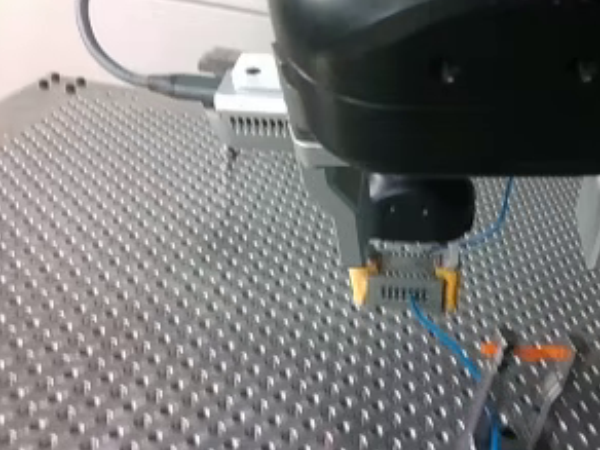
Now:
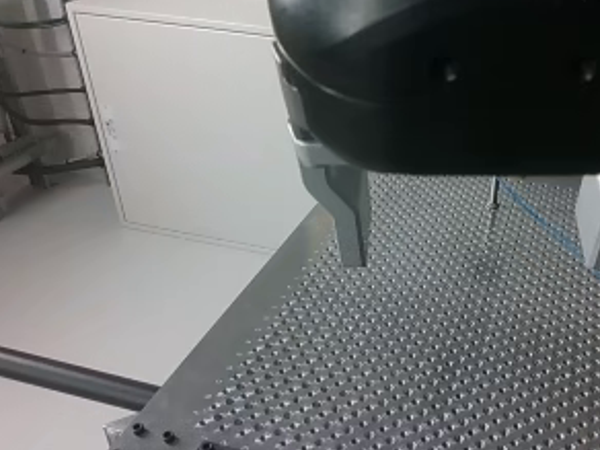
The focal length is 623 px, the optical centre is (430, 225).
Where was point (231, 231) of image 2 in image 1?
out of view
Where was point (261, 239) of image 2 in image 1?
out of view
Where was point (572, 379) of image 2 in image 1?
[329, 383]
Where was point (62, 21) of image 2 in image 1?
out of view
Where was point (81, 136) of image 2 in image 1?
out of view
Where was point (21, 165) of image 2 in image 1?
out of view
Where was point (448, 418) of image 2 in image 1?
out of view
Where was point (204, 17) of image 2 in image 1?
out of view
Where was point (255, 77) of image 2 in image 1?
out of view
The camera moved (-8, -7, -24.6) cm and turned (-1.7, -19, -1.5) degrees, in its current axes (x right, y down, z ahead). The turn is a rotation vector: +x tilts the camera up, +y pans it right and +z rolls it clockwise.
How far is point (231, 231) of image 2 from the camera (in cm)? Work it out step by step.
Same point in image 1: out of view, so can't triangulate
Estimated depth ≈ 195.0 cm
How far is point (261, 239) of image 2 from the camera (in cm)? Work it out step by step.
Same point in image 1: out of view, so can't triangulate
Estimated depth ≈ 193.6 cm
